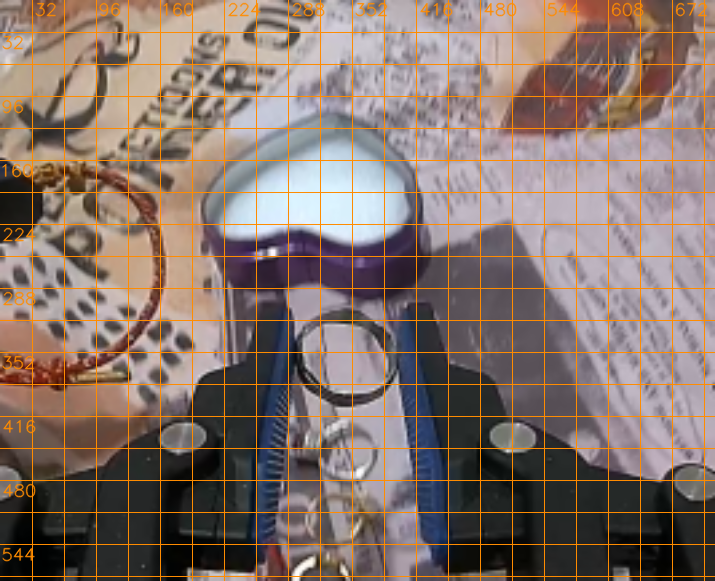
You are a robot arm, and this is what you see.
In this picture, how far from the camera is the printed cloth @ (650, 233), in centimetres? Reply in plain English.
Its depth is about 26.7 centimeters.
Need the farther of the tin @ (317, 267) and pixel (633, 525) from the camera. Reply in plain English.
The tin @ (317, 267) is further away.
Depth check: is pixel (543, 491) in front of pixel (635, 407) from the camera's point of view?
Yep
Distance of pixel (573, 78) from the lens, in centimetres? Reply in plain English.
The camera is 37.2 centimeters from pixel (573, 78).
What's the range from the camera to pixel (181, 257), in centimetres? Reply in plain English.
29.3 centimeters or so.
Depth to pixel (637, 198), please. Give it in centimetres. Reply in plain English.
I'd estimate 28.3 centimeters.
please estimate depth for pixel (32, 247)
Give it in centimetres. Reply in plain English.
It's 27.1 centimeters away.
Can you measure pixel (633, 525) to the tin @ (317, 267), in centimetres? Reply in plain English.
Straight line: 20.9 centimeters.
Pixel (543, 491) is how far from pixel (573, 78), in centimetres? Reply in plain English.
The distance is about 36.5 centimeters.
